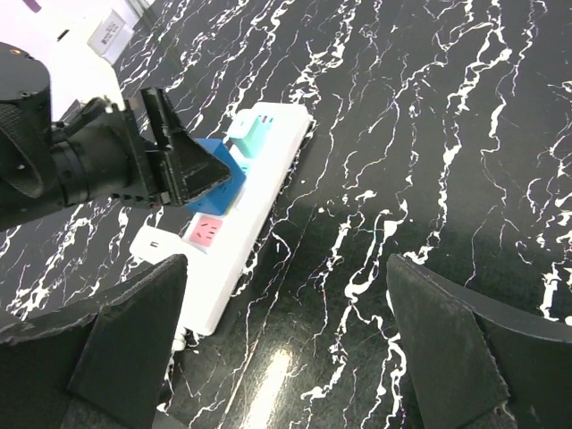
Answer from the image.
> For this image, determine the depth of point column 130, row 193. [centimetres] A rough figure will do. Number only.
30
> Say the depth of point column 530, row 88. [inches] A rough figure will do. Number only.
15
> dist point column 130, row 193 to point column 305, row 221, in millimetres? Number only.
187
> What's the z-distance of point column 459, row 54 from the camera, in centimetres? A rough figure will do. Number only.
45
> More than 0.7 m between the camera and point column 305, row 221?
no
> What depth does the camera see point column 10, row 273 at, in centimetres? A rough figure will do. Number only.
52
